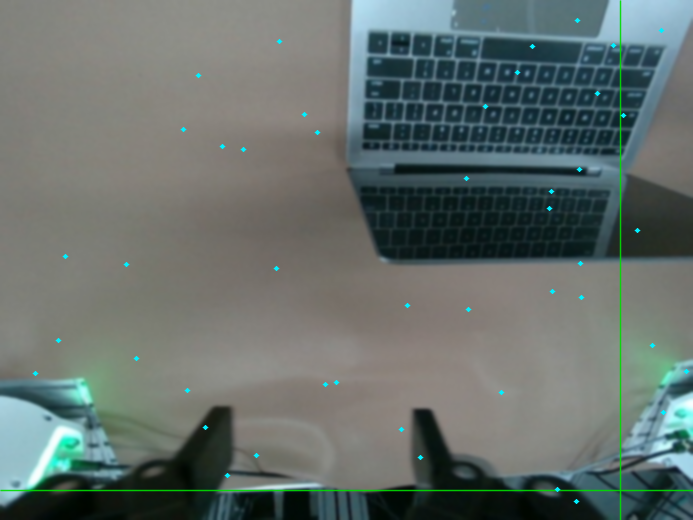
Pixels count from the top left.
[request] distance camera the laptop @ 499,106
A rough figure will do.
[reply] 396 mm.
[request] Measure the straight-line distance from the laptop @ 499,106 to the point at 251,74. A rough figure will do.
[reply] 228 mm.
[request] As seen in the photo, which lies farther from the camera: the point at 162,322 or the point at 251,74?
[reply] The point at 162,322.
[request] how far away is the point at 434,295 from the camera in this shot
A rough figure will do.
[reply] 507 mm.
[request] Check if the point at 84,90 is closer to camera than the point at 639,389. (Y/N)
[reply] Y.
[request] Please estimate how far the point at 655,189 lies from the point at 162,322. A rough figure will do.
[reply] 529 mm.
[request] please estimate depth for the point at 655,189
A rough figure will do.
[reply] 394 mm.
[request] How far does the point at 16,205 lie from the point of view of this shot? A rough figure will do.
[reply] 403 mm.
